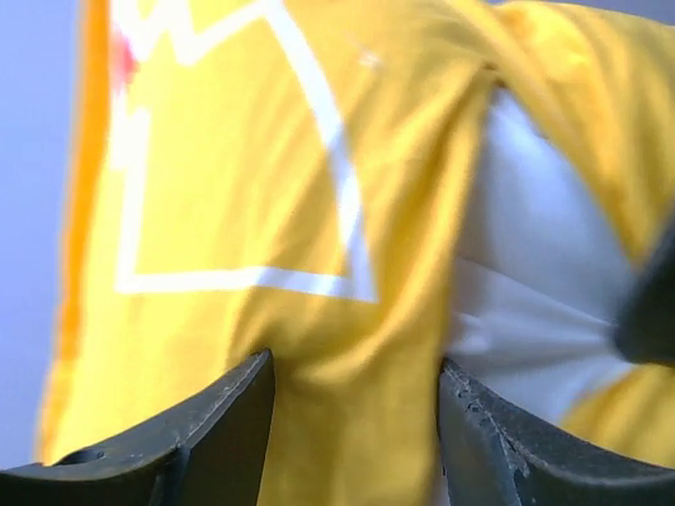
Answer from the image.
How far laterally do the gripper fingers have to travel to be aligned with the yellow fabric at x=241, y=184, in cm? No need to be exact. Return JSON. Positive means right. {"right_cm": -3}
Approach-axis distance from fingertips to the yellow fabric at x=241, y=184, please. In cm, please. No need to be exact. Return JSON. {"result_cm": 4}
